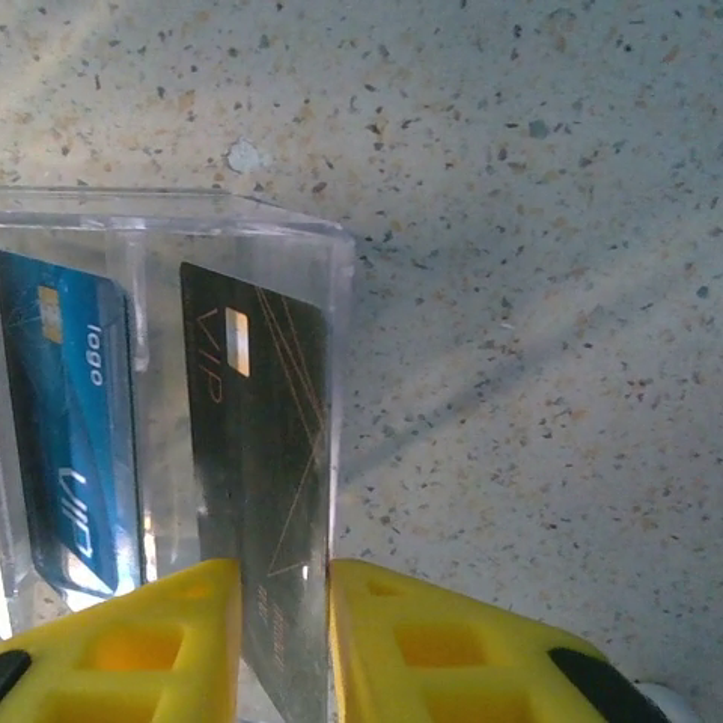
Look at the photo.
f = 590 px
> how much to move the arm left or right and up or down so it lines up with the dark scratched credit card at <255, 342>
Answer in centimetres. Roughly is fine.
Left by 0 centimetres, then up by 3 centimetres
